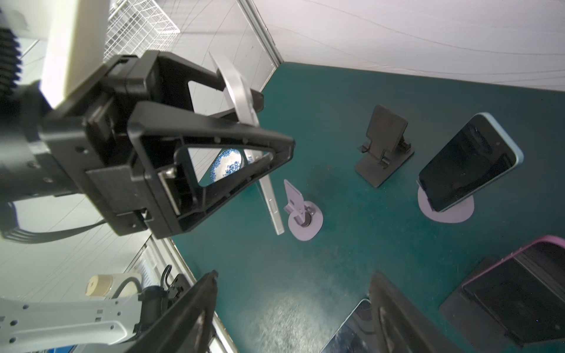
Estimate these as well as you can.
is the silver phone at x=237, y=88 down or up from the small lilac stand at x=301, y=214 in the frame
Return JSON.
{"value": "up"}
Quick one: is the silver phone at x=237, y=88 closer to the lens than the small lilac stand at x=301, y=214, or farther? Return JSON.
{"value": "closer"}
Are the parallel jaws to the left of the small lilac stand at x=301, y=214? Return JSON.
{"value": true}
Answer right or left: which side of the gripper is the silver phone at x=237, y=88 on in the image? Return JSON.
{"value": "left"}
